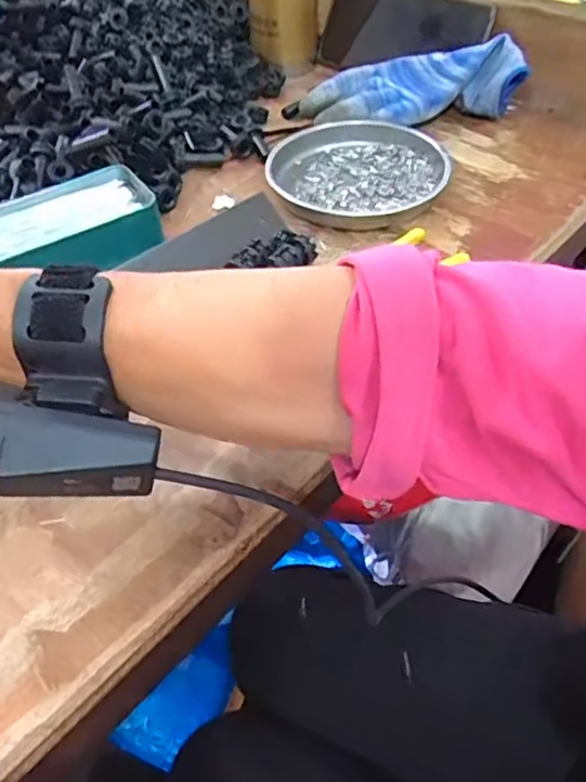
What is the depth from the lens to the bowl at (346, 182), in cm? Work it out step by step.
Opposite edges: (264, 174), (451, 174)
Real size across the view ~ 13.9 cm
Apparent size = 451 - 264 = 187 px
Focal length ~ 640 px
Distance from the camera = focal length * real size / apparent size = 640 * 13.9 / 187 = 47.6 cm
